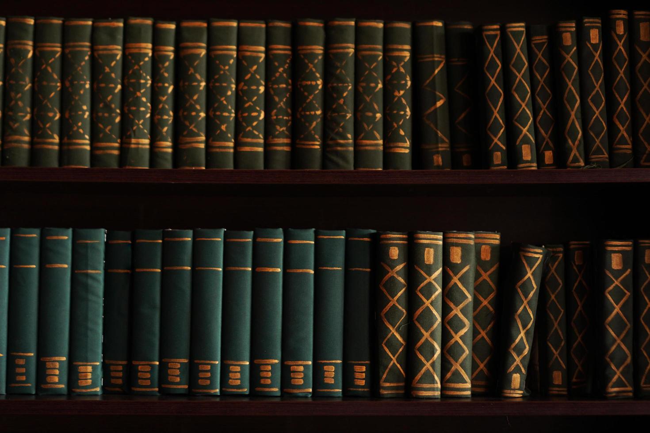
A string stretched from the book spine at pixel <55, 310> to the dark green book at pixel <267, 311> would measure 1 ft.
